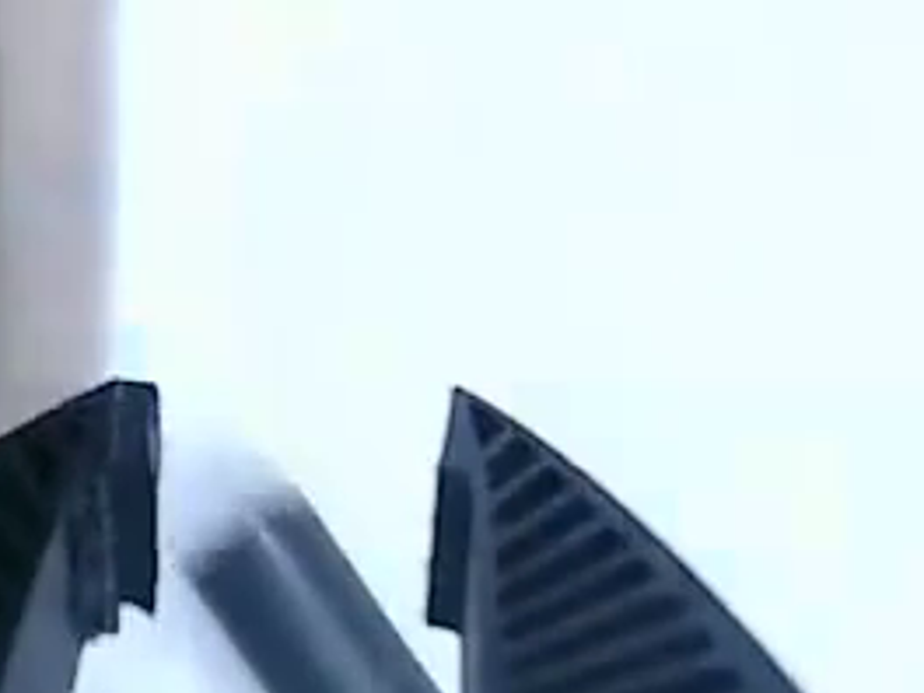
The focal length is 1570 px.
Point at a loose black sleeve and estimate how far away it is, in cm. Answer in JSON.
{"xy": [309, 656], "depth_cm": 18.8}
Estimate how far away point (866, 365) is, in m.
0.198
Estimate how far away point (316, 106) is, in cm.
20.9
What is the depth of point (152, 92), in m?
0.211
